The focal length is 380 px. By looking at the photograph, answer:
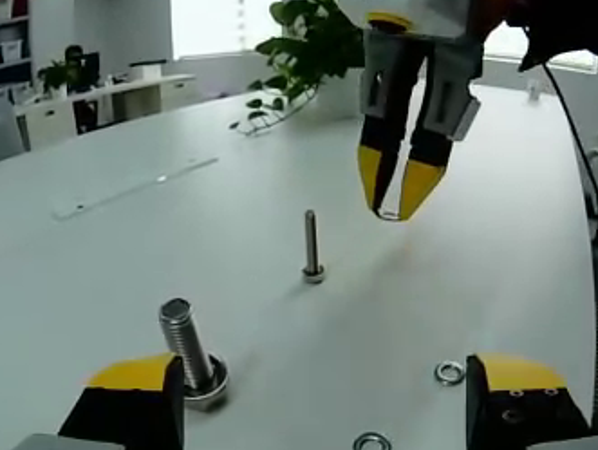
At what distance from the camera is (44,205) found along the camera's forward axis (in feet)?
1.633

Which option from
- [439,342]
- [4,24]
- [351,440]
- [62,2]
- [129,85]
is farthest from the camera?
[62,2]

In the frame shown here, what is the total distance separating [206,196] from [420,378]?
0.372m

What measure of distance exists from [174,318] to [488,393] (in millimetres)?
145

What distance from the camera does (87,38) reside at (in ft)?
15.819

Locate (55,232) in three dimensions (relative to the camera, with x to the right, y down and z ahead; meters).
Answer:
(-0.311, 0.015, 0.418)

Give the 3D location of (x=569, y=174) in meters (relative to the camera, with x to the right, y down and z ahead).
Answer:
(0.456, -0.077, 0.524)

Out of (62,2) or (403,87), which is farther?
(62,2)

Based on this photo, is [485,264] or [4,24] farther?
[4,24]

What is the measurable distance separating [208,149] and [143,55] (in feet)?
16.588

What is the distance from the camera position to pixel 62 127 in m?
2.515

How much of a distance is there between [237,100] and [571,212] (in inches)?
46.83

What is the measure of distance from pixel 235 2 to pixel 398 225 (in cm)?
397.8

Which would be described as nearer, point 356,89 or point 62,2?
point 356,89

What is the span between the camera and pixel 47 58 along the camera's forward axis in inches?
171.23

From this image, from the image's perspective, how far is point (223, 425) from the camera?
0.629 feet

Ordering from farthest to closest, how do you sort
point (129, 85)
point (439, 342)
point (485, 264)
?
point (129, 85)
point (485, 264)
point (439, 342)

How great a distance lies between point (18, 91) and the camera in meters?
3.560

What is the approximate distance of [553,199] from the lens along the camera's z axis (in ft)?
1.447

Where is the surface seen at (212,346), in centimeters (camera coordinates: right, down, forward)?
(-6.0, 8.4, 25.2)

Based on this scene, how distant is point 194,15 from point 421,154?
4.648 m

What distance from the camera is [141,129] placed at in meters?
0.974

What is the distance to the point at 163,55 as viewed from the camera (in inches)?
176.06
